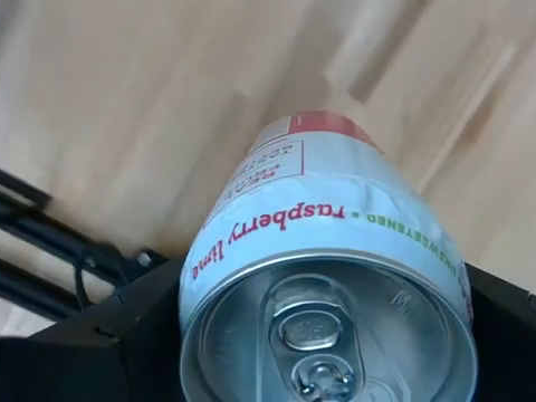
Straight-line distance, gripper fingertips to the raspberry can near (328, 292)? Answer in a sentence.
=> The Euclidean distance from the gripper fingertips to the raspberry can near (328, 292) is 0.038 m.
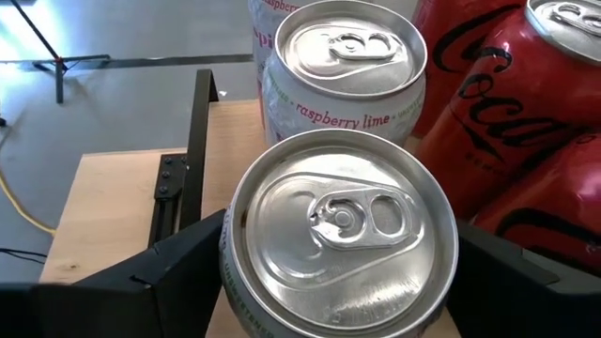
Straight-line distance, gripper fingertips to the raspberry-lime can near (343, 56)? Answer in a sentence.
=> The Euclidean distance from the gripper fingertips to the raspberry-lime can near (343, 56) is 0.061 m.
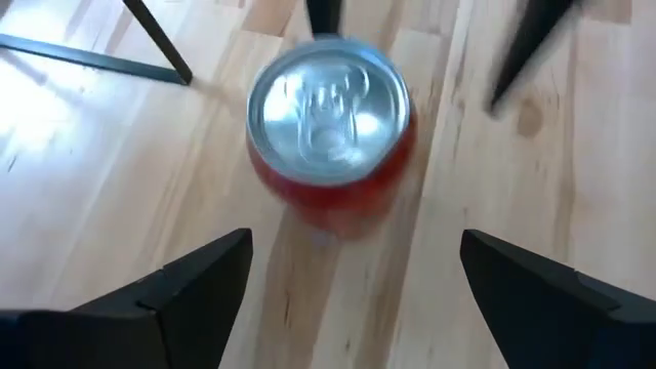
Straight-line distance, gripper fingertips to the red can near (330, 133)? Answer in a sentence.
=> The Euclidean distance from the gripper fingertips to the red can near (330, 133) is 0.038 m.
